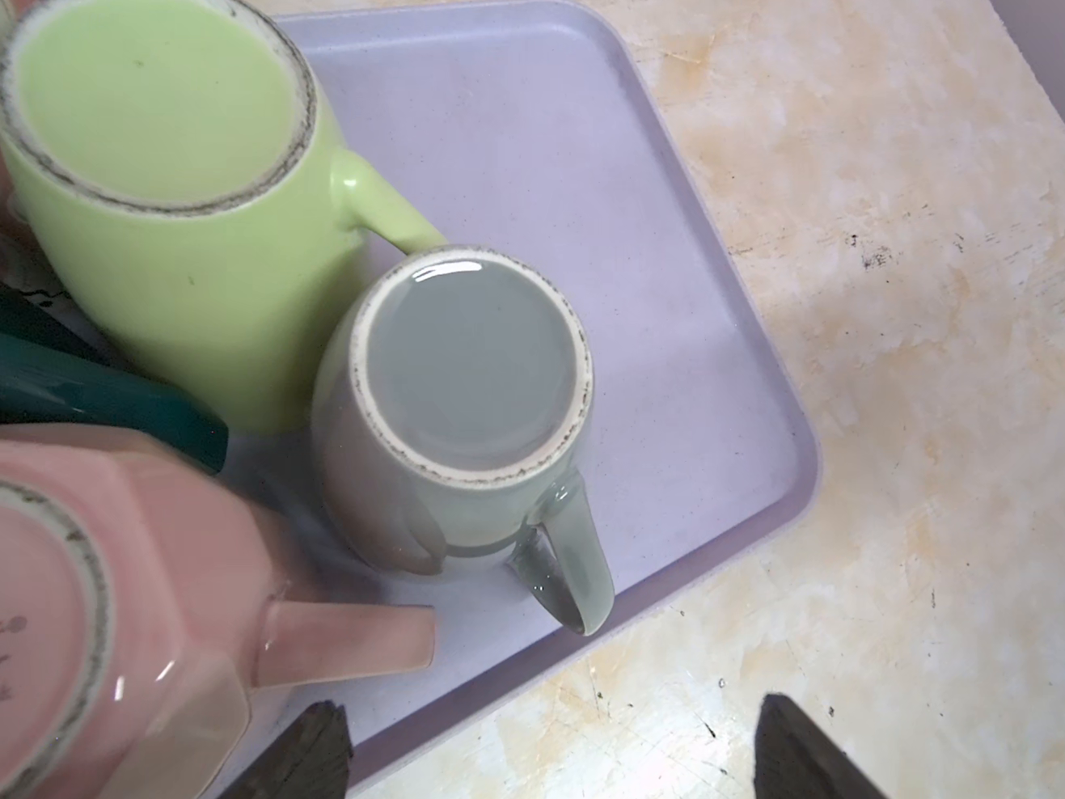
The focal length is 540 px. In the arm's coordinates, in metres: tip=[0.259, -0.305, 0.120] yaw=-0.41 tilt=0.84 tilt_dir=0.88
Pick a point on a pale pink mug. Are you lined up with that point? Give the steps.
Pale pink mug: at (32, 606)
Where the gripper would land, going straight down: (456, 677)
Offset right in the picture ≈ -0.077 m
Offset up in the picture ≈ 0.019 m
Picture right, in the arm's axes = (cos(yaw), sin(yaw)) = (cos(-0.41), sin(-0.41)) = (0.917, -0.399)
Picture up, in the arm's axes = (-sin(yaw), cos(yaw)) = (0.399, 0.917)
Move = offset right × picture right + offset up × picture up = -0.077 × (0.917, -0.399) + 0.019 × (0.399, 0.917) = (-0.063, 0.048) m
Target = tip + move = (0.259, -0.305) + (-0.063, 0.048) = (0.196, -0.257) m
Distance to move = √((-0.063)² + 0.048²) = 0.079 m
Lined up (within 0.02 m)? 0.079 ≥ 0.02, so no
